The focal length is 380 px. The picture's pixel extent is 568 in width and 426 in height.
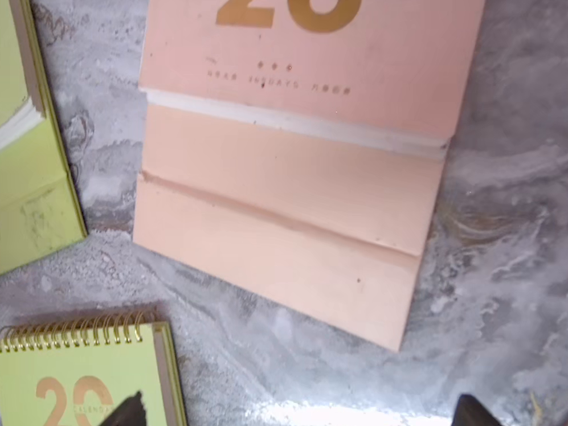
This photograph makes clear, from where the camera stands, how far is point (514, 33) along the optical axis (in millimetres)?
136

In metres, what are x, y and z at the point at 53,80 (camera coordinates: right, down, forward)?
(-0.147, -0.080, 0.247)

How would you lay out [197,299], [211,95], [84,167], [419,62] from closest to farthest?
1. [419,62]
2. [211,95]
3. [197,299]
4. [84,167]

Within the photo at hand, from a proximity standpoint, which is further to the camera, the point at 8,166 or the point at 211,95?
the point at 8,166

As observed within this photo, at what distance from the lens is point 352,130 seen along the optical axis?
15.3 cm

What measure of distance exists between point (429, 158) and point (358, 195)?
0.032 m

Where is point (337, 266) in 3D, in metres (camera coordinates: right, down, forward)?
(0.024, 0.022, 0.168)

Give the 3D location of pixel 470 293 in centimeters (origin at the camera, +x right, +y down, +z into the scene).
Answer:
(7.3, 2.9, 14.9)

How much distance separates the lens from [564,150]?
0.132 meters

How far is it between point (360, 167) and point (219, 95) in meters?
0.072

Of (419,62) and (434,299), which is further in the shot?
(434,299)

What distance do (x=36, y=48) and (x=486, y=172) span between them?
268 mm

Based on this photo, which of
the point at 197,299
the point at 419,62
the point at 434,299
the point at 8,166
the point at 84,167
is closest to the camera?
the point at 419,62

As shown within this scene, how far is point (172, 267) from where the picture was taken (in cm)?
21.5

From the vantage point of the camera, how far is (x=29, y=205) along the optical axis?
0.841 ft

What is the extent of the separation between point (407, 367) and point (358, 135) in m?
0.093

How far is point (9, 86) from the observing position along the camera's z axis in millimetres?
240

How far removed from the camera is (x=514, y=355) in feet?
0.472

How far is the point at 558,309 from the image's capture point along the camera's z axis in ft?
0.448

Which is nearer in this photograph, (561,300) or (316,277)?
(561,300)

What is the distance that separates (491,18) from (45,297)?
296 millimetres

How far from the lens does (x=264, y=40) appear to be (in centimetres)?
16.4

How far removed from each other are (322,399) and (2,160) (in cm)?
25.5
